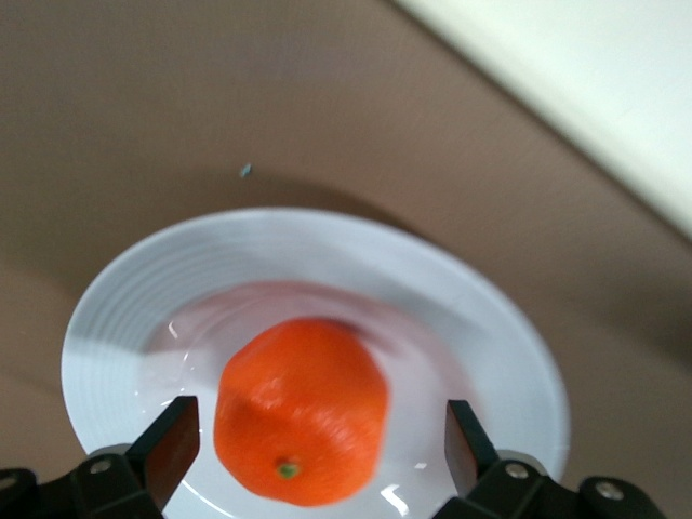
Identify whether the end effector should move up or down in the wrist image to point at the orange at pixel (304, 411). Up.
